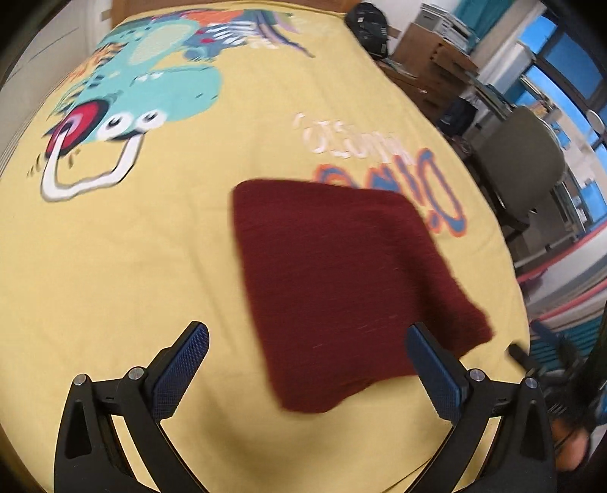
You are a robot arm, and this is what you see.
From the yellow bedspread near (x=133, y=265), how far is the dark red fleece garment near (x=342, y=273)? Give it in centimeters. A rough figure will do. Don't use digits.
=> Twenty-four centimetres
What's the camera depth reading for the yellow bedspread near (x=133, y=265)? Give it in centimeters. A rough figure will do. Don't use digits.
=> Twenty-two centimetres
Guess how far pixel (x=330, y=285) is from the lens. Give it in centimeters. A rough figure will do. Don't use digits.
=> Twenty-one centimetres
